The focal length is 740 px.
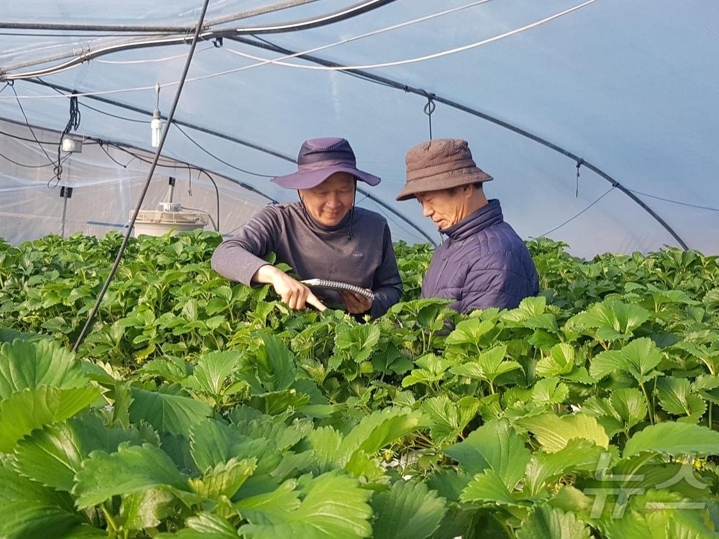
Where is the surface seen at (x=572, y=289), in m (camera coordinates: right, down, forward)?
(0.88, 0.08, 3.01)

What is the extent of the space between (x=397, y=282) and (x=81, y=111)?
1049cm

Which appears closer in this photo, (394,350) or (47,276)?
(394,350)

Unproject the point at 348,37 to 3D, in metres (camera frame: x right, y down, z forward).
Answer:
(-0.10, -2.10, 6.71)

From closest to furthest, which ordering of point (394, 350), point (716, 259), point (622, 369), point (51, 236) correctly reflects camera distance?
point (622, 369) < point (394, 350) < point (716, 259) < point (51, 236)

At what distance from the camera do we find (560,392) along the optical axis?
1.21 meters

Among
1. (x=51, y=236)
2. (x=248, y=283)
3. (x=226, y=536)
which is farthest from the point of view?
(x=51, y=236)

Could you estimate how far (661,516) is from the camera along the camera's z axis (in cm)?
54

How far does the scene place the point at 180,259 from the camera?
10.4 ft

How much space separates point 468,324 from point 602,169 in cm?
737

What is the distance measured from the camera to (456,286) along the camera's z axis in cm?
253

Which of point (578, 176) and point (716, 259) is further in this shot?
point (578, 176)

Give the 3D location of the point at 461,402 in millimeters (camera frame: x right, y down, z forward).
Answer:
(180, 235, 1296)

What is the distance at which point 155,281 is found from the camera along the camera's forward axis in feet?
8.55

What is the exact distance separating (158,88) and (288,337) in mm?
6935

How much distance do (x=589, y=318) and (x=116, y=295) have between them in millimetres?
1848

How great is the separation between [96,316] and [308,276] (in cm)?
78

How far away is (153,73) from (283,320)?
25.9ft

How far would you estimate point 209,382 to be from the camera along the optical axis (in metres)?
1.03

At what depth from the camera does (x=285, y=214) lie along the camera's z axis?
2889 millimetres

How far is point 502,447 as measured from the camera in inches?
28.9

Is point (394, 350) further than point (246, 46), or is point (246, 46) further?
point (246, 46)

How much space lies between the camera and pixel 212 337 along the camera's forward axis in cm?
219
